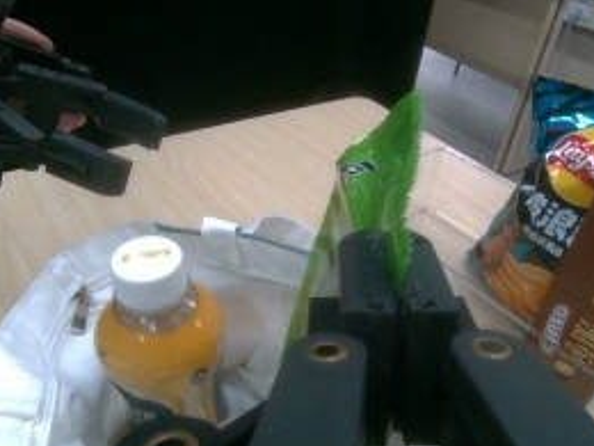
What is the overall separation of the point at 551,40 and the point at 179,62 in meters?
1.164

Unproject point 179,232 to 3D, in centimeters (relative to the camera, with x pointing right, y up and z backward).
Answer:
(-7.2, -0.6, -31.5)

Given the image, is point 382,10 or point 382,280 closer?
point 382,280

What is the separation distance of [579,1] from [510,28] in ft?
0.816

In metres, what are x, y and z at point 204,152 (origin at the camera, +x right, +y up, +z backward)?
(-0.112, 0.086, -0.622)

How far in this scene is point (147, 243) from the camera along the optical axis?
22.0 cm

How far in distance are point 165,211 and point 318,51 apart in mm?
1231

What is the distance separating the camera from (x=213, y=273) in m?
0.340

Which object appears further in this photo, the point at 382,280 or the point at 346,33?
the point at 346,33

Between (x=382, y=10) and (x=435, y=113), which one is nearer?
(x=382, y=10)

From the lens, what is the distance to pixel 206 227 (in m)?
0.297

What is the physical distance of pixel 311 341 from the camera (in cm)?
7.2

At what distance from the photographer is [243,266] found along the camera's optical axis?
0.996 feet

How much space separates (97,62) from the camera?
124.5cm

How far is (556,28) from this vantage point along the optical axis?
5.028ft

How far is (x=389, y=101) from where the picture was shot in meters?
1.628

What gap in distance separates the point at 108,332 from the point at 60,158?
10.3cm
